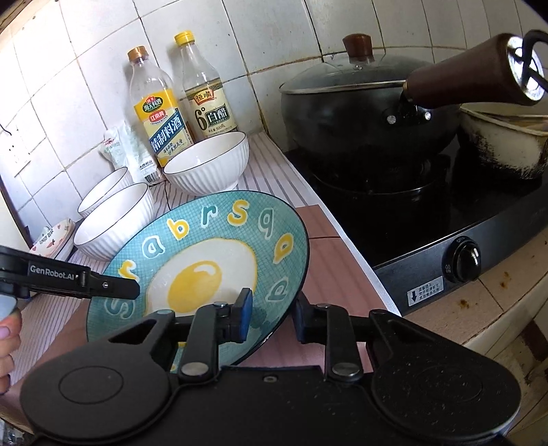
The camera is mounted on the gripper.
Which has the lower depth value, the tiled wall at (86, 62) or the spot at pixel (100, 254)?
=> spot at pixel (100, 254)
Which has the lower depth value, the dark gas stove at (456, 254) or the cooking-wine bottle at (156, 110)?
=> dark gas stove
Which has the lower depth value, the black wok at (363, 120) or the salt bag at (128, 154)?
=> black wok
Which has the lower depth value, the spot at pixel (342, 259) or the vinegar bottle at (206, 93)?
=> spot at pixel (342, 259)
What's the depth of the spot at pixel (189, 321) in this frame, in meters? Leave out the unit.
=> 0.087
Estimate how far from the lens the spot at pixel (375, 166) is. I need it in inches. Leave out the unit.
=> 10.5
